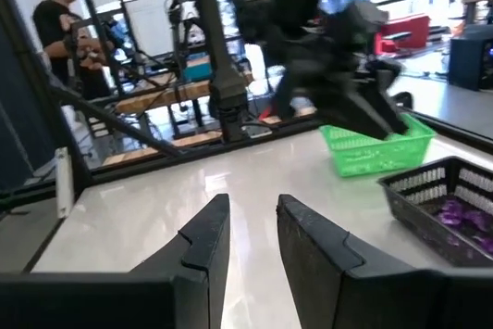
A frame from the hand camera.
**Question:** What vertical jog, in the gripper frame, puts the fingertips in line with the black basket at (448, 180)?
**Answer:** You'd move 10.1 cm down.

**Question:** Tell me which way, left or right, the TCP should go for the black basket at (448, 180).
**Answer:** For the black basket at (448, 180), it's right.

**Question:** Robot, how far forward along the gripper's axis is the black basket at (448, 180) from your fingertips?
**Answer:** Around 24.8 cm to go.

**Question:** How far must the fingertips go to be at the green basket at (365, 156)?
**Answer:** Distance is 40.5 cm.

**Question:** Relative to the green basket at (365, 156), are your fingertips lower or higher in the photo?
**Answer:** The fingertips are lower in the photo.

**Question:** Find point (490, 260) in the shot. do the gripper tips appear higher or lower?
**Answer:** In the shot, the gripper tips appear higher than point (490, 260).

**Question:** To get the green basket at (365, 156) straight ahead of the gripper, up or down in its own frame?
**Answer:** Go down.

